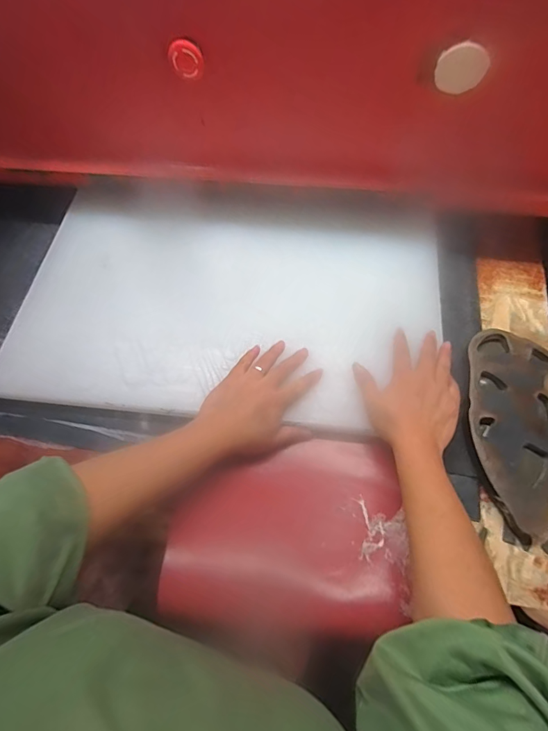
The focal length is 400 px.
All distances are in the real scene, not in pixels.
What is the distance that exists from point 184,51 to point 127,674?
56.1 cm

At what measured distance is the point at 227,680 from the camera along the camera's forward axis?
270mm

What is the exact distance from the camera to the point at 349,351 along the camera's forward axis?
0.518 m

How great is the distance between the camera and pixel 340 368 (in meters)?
0.510

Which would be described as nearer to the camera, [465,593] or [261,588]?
[465,593]

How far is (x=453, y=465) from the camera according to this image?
1.584 ft

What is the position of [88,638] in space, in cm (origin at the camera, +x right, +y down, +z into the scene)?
(-11.9, 17.6, 26.8)

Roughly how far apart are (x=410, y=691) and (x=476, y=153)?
537 mm

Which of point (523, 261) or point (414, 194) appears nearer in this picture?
point (414, 194)

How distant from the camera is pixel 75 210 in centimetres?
66.0

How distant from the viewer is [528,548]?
1.461ft

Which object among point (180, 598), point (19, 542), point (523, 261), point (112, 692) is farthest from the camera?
point (523, 261)

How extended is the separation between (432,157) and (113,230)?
478 mm

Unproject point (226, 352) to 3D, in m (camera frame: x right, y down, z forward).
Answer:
(-0.062, -0.020, 0.531)

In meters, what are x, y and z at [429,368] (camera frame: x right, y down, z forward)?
(0.188, 0.003, 0.471)

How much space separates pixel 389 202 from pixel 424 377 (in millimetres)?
258

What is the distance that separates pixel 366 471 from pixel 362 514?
5.2 centimetres

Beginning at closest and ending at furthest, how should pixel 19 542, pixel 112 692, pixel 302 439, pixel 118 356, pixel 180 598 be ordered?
pixel 112 692, pixel 19 542, pixel 180 598, pixel 302 439, pixel 118 356

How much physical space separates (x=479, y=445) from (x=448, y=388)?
0.076 meters

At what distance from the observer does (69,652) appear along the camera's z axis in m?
0.252

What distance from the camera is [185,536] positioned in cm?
42.6

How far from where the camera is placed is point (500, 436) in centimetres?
46.9

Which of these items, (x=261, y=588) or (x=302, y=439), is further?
(x=302, y=439)
